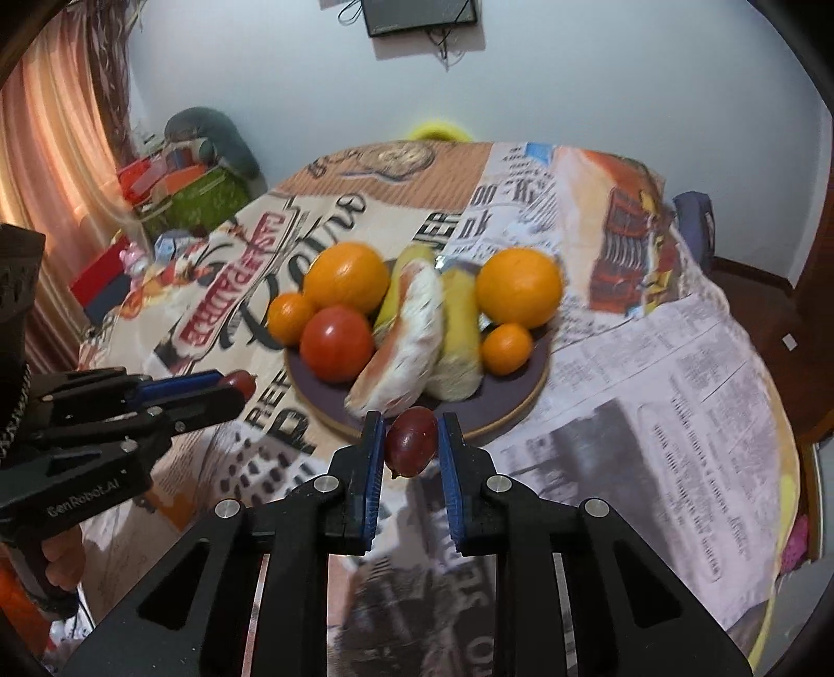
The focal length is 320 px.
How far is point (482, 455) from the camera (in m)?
0.093
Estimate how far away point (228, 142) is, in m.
1.109
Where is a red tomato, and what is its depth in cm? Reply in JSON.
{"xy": [337, 341], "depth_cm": 19.1}
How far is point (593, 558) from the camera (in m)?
0.048
